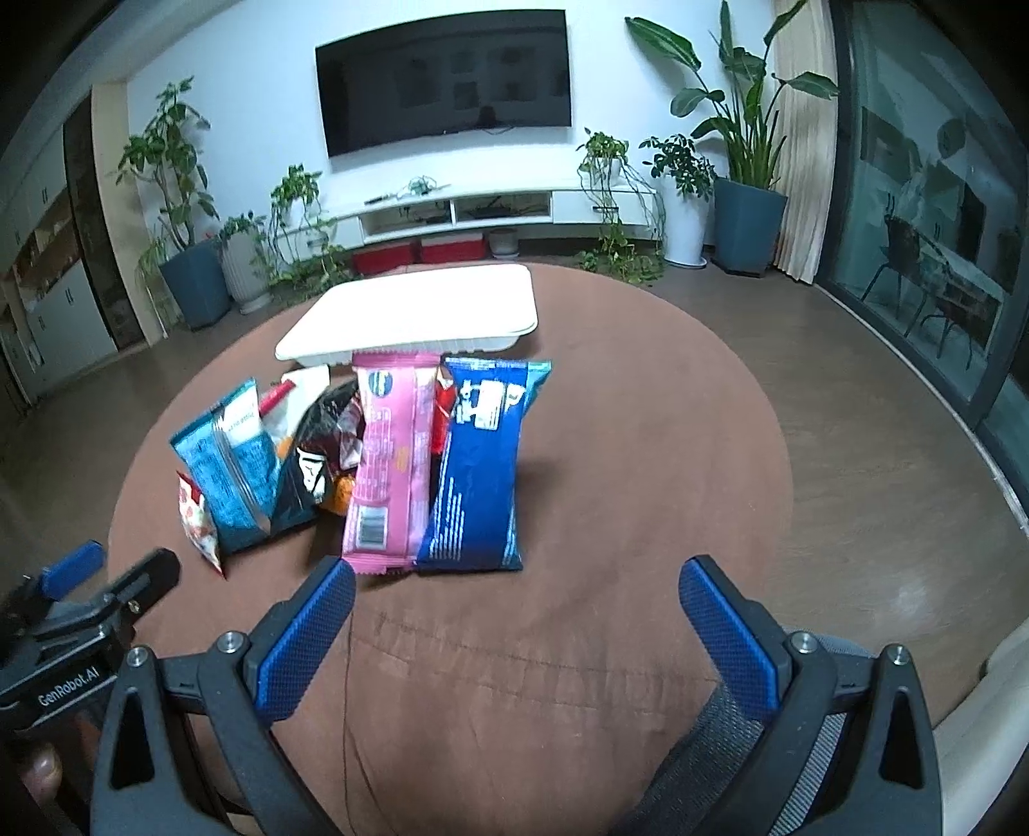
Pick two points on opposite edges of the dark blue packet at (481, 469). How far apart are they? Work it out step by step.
True span ~ 10.7 cm
Edges: (467, 572), (497, 359)
Span in pixels = sqrt((497 - 467)**2 + (572 - 359)**2) = 215 px
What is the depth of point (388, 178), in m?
1.63
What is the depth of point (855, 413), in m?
0.96
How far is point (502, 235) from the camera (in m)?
1.78
